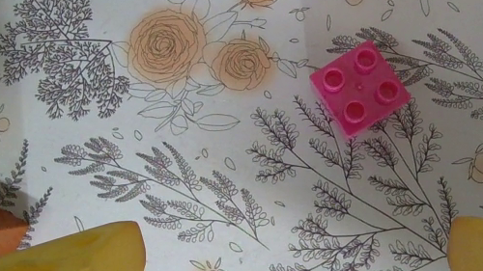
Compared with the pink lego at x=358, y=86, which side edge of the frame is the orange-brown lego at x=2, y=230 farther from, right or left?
right
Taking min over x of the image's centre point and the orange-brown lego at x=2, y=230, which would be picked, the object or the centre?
the object
